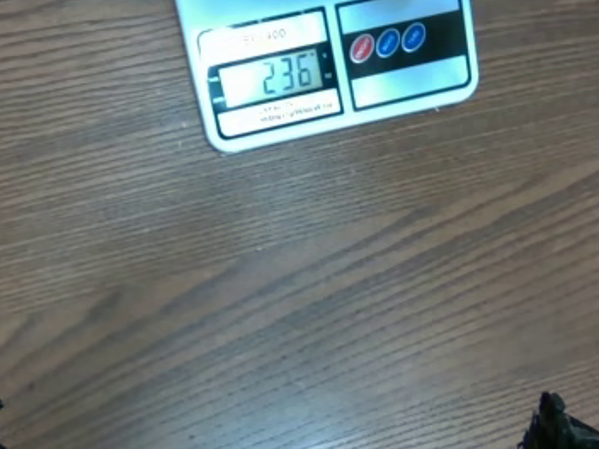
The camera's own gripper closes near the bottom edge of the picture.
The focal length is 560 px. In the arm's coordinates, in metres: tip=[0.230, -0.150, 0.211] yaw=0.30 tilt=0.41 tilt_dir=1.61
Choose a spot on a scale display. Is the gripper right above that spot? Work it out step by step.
Scale display: at (286, 75)
Spot straight below the gripper: (225, 276)
Error right in the image ~ 0.031 m
Error up in the image ~ 0.109 m
Image right, in the arm's axes = (cos(yaw), sin(yaw)) = (cos(0.30), sin(0.30)) = (0.955, 0.296)
Image up, in the arm's axes = (-sin(yaw), cos(yaw)) = (-0.296, 0.955)
Move = error right * image right + error up * image up = 0.031 * (0.955, 0.296) + 0.109 * (-0.296, 0.955) = (-0.003, 0.113) m
Goal = tip + move = (0.230, -0.150) + (-0.003, 0.113) = (0.227, -0.037) m
Distance to move = sqrt((-0.003)**2 + 0.113**2) = 0.113 m
Lined up (within 0.02 m)? 0.113 >= 0.02, so no
